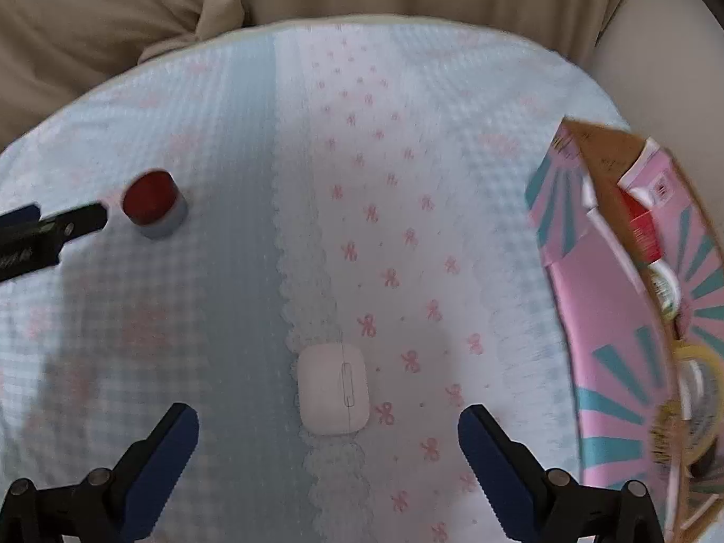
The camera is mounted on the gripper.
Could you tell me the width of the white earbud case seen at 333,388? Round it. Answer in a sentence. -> That'd be about 0.04 m.
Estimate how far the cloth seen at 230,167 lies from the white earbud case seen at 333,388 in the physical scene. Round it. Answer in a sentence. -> I get 0.23 m.
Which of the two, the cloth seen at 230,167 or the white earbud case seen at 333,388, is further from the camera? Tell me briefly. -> The cloth, by depth.
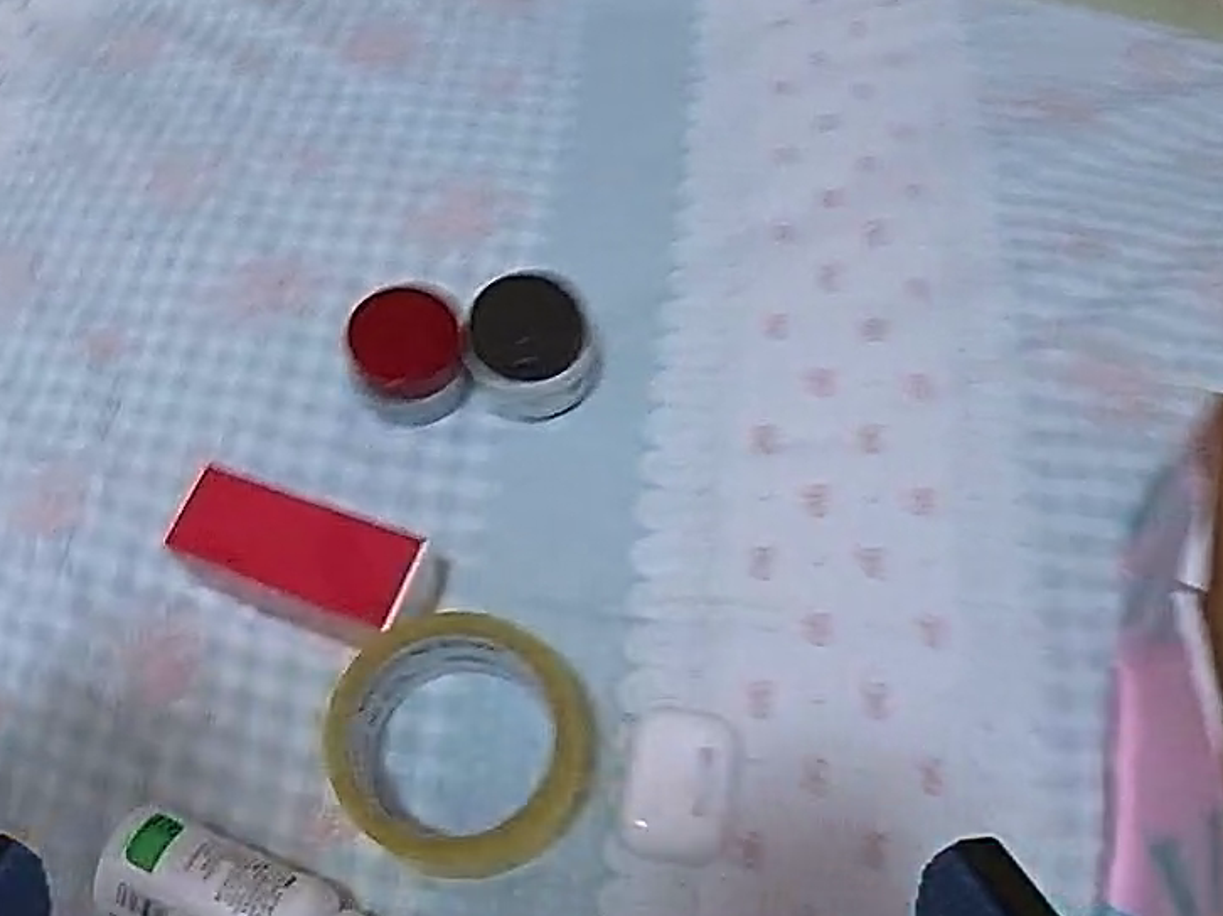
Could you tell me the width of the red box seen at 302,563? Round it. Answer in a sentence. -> That'd be about 0.04 m.
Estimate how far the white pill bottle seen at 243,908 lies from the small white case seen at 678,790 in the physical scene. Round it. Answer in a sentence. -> I get 0.17 m.
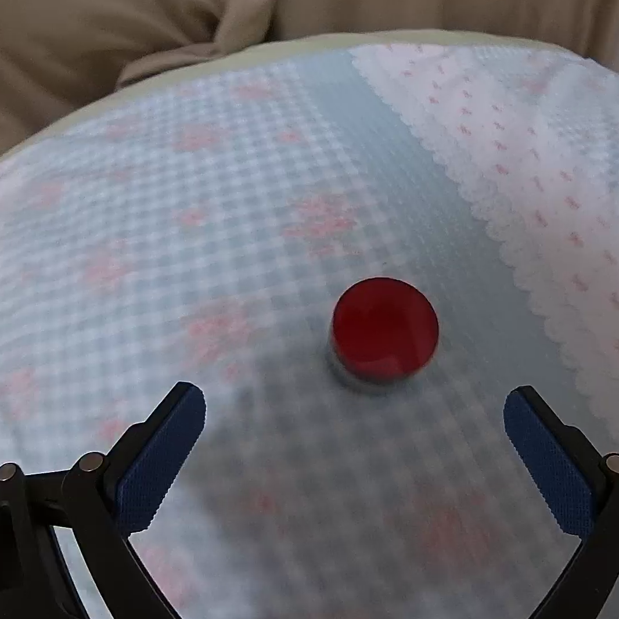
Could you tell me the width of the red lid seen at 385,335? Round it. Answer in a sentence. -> That'd be about 0.05 m.
